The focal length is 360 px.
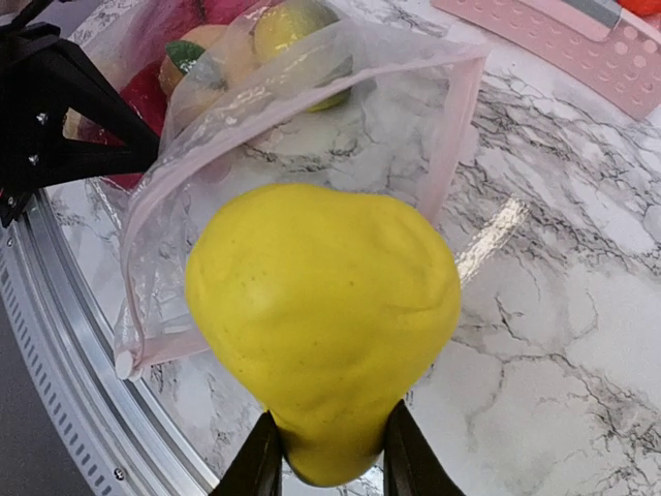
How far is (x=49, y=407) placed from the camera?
0.234 metres

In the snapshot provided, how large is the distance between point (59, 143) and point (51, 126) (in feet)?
0.059

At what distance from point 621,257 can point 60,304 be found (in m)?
0.430

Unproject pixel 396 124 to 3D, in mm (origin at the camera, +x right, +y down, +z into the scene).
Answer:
(48, -79, 221)

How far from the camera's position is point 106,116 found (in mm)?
131

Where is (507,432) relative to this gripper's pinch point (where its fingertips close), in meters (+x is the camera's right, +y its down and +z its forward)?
(0.102, 0.054, 0.069)

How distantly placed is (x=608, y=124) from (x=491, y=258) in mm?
142

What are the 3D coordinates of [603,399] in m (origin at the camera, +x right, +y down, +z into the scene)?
(0.167, 0.091, 0.152)

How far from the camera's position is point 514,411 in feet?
0.542

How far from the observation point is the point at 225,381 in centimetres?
20.6

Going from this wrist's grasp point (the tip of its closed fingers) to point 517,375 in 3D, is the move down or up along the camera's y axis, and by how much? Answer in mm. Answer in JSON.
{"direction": "down", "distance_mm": 22}

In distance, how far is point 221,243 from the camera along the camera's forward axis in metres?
0.076

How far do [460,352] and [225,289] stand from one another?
0.504ft

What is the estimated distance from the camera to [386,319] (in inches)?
2.77

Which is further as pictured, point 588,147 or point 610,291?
point 588,147

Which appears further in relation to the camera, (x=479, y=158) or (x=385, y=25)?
(x=385, y=25)

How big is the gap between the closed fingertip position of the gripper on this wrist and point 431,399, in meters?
0.107

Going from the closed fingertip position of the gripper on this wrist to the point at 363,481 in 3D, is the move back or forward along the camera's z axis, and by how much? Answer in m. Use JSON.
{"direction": "forward", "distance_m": 0.080}

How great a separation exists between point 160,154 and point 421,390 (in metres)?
0.178

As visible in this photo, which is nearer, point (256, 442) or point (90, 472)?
point (256, 442)

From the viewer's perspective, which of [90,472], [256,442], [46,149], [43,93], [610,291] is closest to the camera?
[256,442]

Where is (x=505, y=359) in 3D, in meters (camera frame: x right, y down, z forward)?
(0.102, 0.063, 0.174)

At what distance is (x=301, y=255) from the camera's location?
0.068m

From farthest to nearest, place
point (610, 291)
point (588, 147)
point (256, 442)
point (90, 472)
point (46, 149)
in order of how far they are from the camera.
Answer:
point (90, 472), point (588, 147), point (610, 291), point (46, 149), point (256, 442)

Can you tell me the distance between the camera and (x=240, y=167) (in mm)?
239

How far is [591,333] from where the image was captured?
0.164m

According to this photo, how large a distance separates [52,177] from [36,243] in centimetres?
22.2
